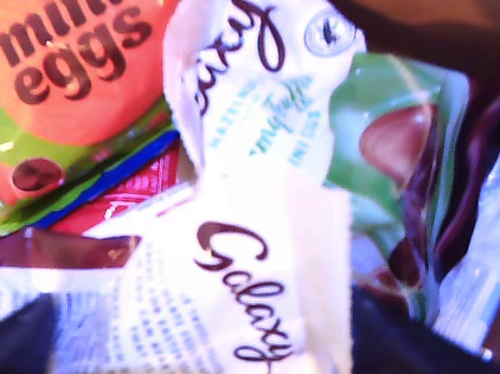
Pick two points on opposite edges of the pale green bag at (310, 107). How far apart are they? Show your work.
Actual size ≈ 9.4 cm
Endpoints: (172, 18), (476, 214)
Apparent size = √((476 - 172)² + (214 - 18)²) = 362 px
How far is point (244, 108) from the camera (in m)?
0.131
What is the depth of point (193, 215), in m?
0.107
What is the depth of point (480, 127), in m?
0.139
